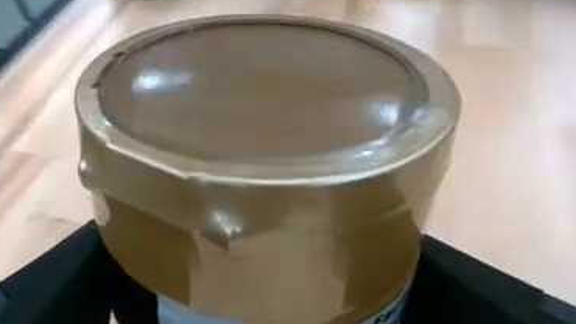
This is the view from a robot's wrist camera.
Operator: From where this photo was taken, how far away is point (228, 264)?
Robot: Close to 6.3cm.
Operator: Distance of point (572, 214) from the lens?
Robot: It's 27.4cm away.
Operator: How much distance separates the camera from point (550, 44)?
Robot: Close to 38.0cm.
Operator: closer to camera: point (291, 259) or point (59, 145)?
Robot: Point (291, 259) is closest.
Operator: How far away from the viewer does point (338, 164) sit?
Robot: About 6.2cm.
